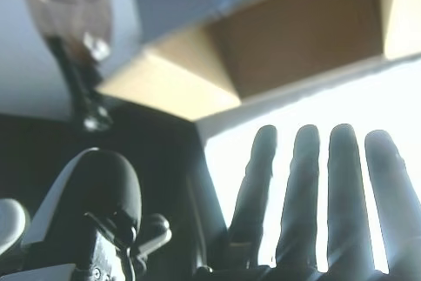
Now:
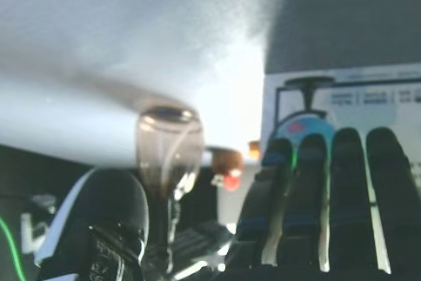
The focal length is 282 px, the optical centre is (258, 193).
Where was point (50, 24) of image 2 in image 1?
out of view
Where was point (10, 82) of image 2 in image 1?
out of view
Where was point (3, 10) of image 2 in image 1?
out of view
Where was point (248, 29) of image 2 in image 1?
out of view
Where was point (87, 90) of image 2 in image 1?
out of view
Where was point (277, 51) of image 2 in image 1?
out of view
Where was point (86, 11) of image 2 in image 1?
out of view
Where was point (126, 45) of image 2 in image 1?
out of view
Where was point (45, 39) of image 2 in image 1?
out of view
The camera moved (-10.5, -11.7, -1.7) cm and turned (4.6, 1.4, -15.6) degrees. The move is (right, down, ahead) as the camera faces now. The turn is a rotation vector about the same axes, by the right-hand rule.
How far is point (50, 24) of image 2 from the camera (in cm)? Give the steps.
Same point in image 1: out of view, so can't triangulate
Depth by eye ≈ 20.6 cm
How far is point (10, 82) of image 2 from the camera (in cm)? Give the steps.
Same point in image 1: out of view, so can't triangulate
Depth by eye ≈ 30.8 cm
